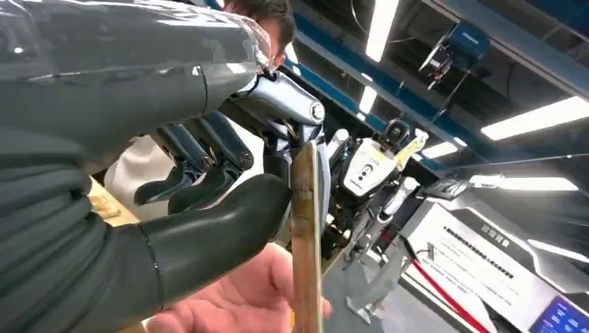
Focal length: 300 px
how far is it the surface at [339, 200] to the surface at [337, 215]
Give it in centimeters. 12.0 centimeters
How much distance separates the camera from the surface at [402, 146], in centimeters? 216.8 centimeters
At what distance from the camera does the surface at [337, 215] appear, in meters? 2.226 meters
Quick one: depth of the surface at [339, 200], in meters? 2.196 meters
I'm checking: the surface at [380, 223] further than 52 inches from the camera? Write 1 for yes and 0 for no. 1
